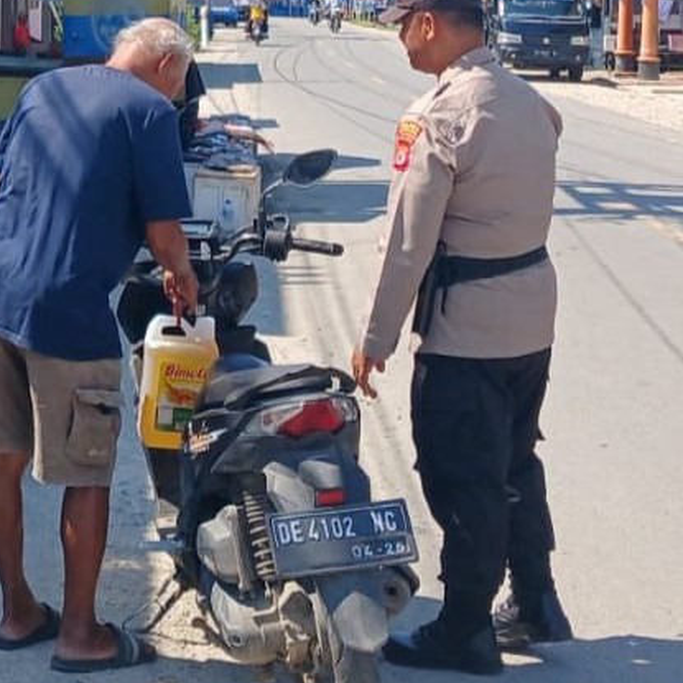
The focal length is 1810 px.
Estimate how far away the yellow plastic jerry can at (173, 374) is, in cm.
506.6
